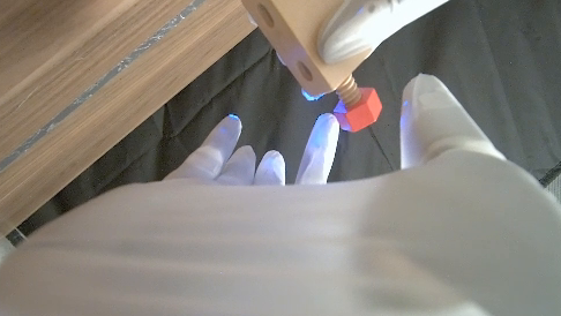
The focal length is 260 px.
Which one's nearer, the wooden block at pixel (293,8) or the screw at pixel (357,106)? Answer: wooden block
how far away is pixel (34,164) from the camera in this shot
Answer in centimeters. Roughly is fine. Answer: 35
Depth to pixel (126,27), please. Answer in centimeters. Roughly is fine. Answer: 25
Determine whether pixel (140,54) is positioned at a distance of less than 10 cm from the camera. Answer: no
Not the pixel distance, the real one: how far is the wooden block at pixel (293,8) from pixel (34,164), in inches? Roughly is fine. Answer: 16
